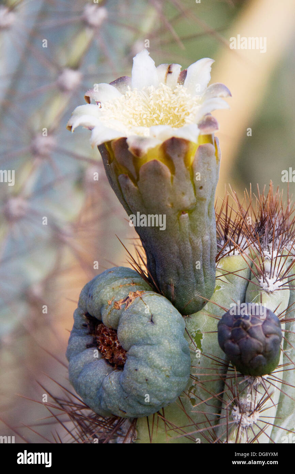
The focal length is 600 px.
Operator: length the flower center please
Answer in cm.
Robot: 2.6
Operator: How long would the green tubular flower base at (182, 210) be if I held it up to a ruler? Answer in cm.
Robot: 4.3
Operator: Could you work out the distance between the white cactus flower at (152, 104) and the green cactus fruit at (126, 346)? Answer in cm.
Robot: 6.5
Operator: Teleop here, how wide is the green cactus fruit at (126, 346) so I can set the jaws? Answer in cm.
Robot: 4.0
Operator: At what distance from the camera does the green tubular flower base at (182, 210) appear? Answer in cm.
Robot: 15.3
